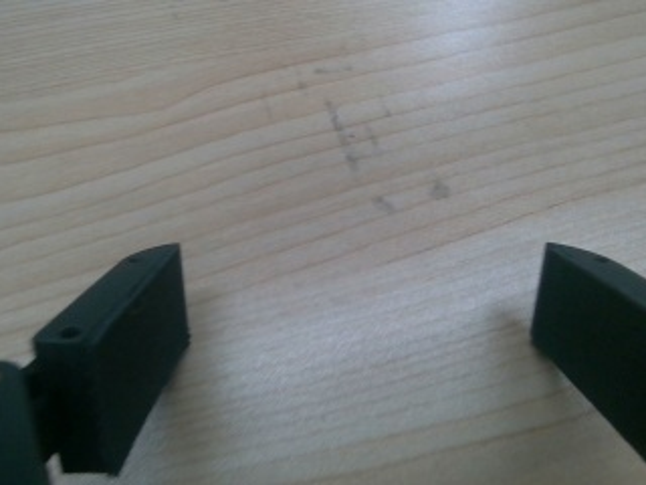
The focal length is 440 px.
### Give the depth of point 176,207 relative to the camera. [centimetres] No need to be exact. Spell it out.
thirteen centimetres

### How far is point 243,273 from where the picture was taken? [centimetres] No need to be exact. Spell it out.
twelve centimetres

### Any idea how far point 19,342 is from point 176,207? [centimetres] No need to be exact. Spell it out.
five centimetres

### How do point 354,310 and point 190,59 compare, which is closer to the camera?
point 354,310

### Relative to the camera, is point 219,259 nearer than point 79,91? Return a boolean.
true

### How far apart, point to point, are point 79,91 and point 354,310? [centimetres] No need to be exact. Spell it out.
twelve centimetres

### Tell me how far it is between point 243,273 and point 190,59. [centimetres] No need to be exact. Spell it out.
eight centimetres

